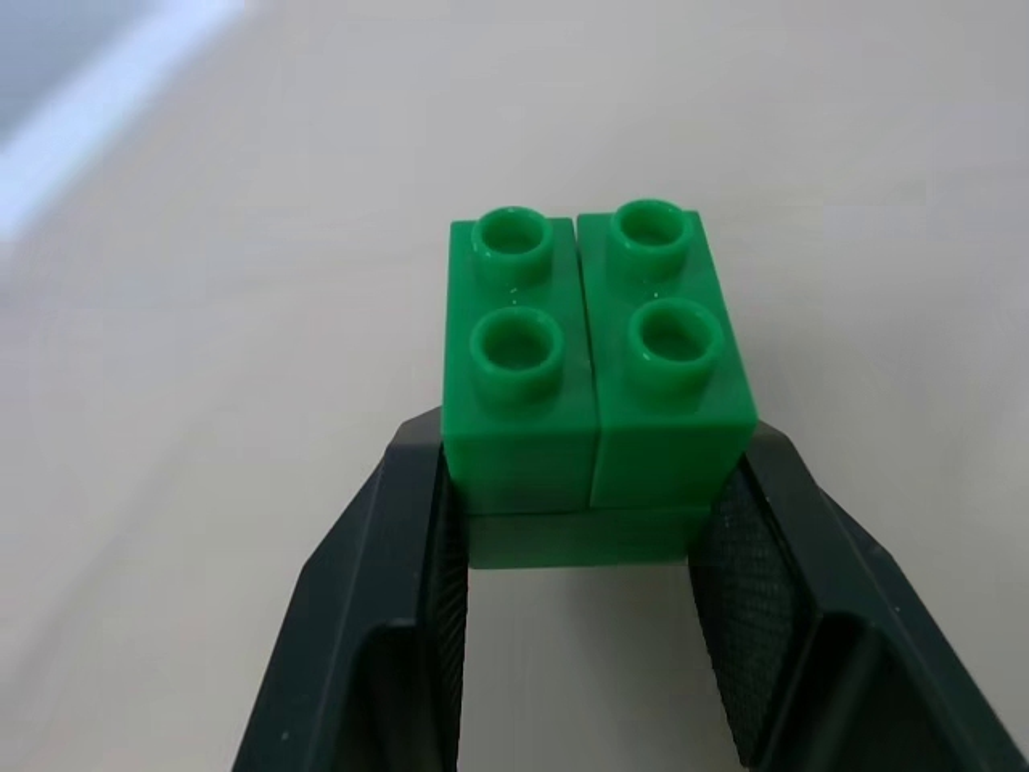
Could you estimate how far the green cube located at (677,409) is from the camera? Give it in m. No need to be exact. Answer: 0.07 metres
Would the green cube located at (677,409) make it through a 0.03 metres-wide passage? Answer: Yes
